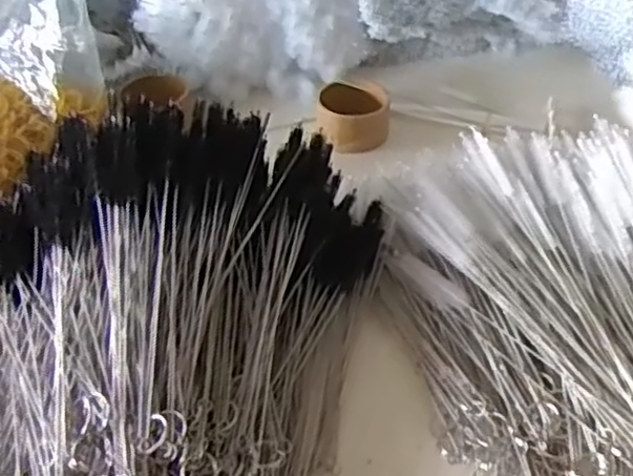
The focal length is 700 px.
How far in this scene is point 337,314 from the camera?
0.568 meters

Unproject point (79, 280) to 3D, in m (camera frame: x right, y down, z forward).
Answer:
(-0.177, 0.031, 0.523)

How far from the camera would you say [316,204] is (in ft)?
1.938

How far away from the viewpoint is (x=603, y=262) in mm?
552

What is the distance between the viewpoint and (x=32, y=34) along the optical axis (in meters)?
0.682

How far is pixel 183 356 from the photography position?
49.1 centimetres

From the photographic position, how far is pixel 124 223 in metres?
0.532

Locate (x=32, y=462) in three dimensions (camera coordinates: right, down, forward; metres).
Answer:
(-0.183, 0.144, 0.447)

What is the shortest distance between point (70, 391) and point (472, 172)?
377mm

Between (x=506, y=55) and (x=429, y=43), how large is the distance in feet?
0.365

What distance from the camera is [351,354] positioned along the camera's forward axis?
557mm

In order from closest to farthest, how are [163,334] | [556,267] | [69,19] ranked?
[163,334], [556,267], [69,19]

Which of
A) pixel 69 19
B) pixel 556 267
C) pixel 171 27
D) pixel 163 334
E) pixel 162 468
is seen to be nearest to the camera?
pixel 162 468

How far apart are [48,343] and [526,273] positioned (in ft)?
1.205

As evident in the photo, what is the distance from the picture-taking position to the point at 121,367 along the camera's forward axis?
474mm

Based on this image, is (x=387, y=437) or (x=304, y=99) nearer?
(x=387, y=437)

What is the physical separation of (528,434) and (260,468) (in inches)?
7.41

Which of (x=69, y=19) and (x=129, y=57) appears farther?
(x=129, y=57)

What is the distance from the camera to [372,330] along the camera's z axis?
0.576 metres

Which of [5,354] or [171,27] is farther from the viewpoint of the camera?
[171,27]

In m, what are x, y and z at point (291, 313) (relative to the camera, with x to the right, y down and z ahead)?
(-0.020, 0.059, 0.543)

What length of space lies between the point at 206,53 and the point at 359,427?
484 mm

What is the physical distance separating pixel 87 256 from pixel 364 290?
0.224 m
